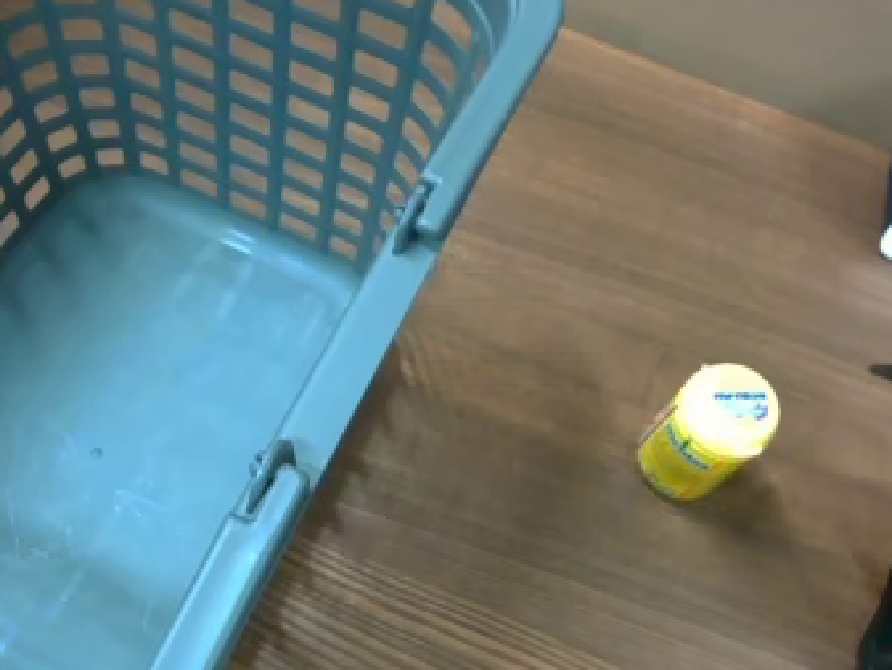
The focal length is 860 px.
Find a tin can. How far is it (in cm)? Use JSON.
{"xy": [713, 427], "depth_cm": 48.1}
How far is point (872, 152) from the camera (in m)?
0.726
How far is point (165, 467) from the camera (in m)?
0.486
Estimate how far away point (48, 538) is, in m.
0.460
